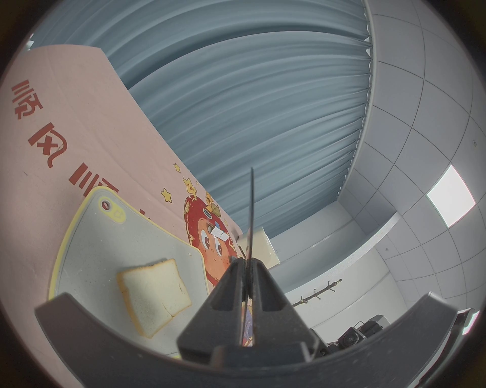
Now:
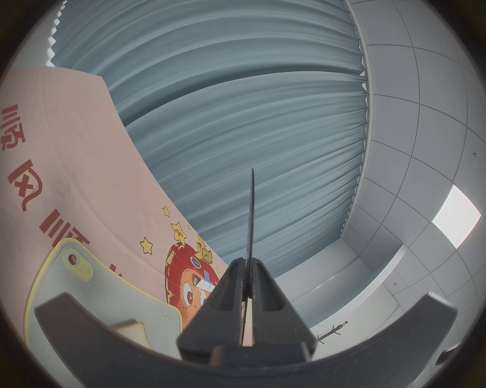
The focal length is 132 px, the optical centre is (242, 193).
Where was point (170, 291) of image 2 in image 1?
[191, 235]
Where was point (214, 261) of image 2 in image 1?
[222, 215]
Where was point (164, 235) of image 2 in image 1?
[178, 187]
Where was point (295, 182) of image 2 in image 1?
[294, 142]
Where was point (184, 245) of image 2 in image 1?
[196, 197]
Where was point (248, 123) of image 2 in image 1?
[246, 82]
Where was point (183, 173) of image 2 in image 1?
[183, 136]
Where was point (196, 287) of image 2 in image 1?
[210, 233]
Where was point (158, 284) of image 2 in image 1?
[181, 228]
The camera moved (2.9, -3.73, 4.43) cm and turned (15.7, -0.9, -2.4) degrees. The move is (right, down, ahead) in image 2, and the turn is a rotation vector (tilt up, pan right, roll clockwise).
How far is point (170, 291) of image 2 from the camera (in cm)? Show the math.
Same point in image 1: (191, 235)
Lens distortion: too large to triangulate
Depth by eye ≈ 22.0 cm
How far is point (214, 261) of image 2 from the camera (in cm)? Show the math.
Same point in image 1: (222, 215)
Lens distortion: too large to triangulate
Depth by eye ≈ 58.6 cm
